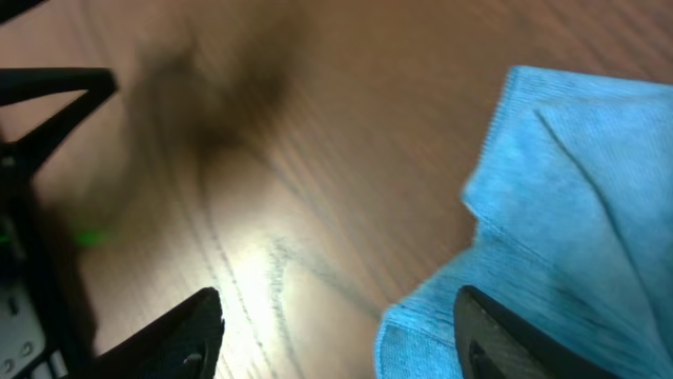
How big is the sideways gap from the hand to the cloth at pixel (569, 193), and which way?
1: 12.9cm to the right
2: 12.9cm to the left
1

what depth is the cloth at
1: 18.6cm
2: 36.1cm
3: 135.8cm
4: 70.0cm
1

